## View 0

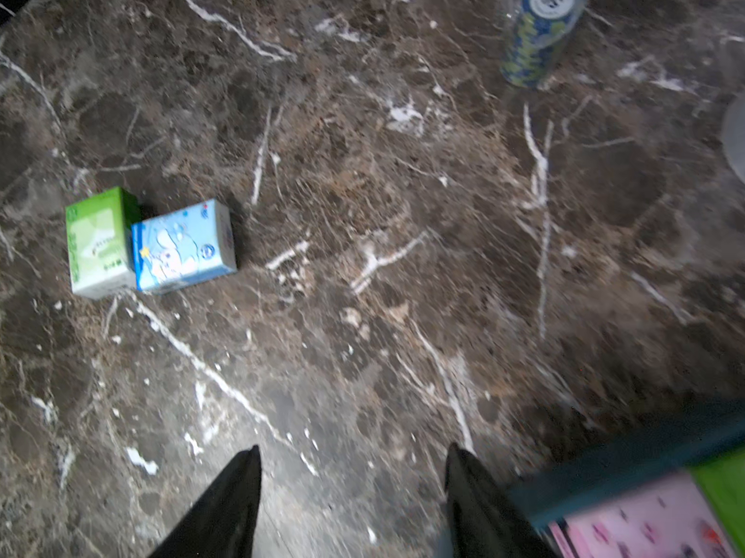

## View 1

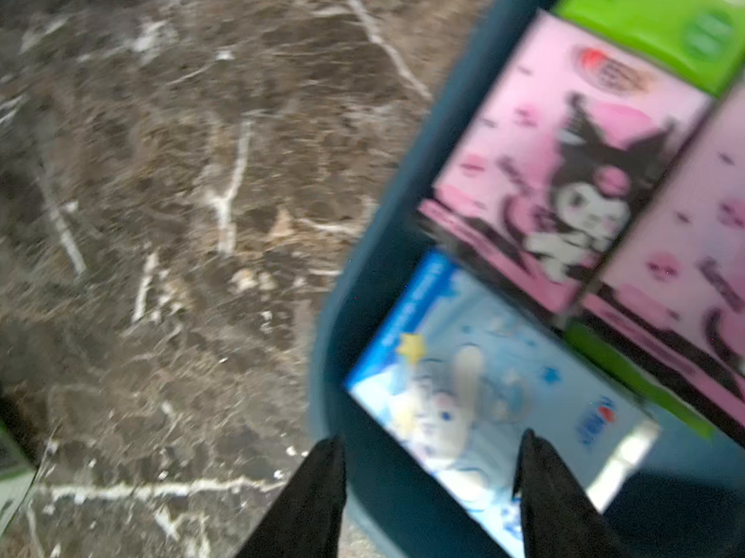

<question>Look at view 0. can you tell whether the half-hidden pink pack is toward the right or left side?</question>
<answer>Right</answer>
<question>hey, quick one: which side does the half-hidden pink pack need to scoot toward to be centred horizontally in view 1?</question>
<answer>Left</answer>
